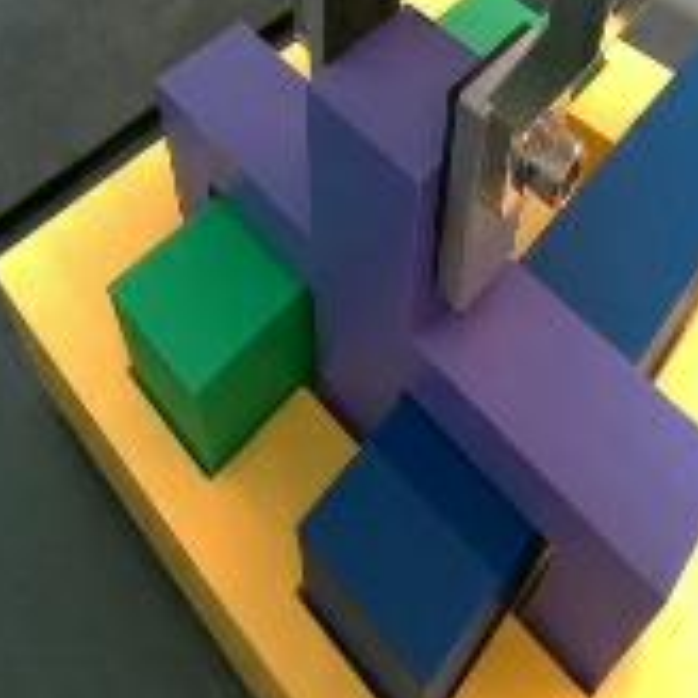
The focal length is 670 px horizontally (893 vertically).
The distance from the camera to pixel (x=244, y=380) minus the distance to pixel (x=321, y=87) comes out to 1.6 inches.
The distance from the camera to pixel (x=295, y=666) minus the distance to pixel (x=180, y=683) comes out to -2.0 inches.
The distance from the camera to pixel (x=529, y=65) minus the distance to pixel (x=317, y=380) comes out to -3.6 inches.
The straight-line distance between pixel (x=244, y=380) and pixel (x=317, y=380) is 1.3 inches.
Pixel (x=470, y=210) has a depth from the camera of 4.7 inches.
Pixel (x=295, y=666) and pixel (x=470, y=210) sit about 3.5 inches from each other.
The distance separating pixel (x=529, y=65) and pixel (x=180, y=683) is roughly 6.7 inches.
